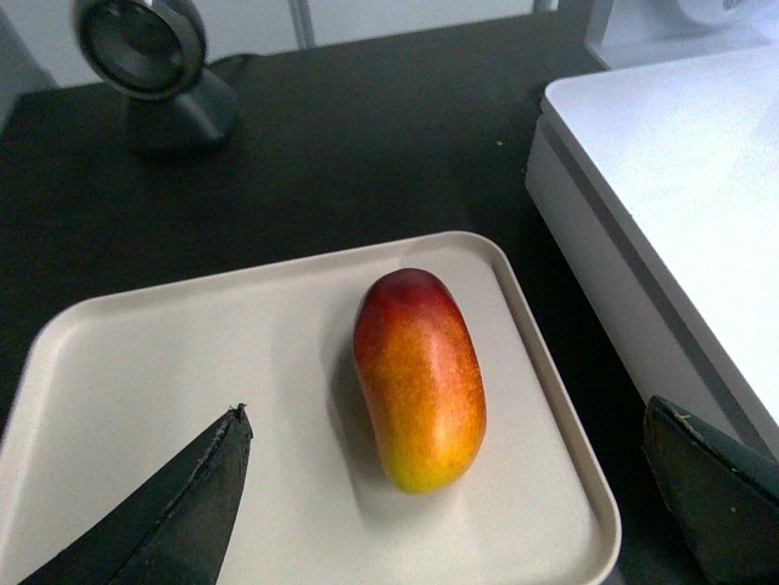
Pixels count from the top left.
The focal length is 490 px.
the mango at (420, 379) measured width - 2.2 in
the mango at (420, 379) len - 4.3 in
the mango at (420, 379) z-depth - 8.6 in
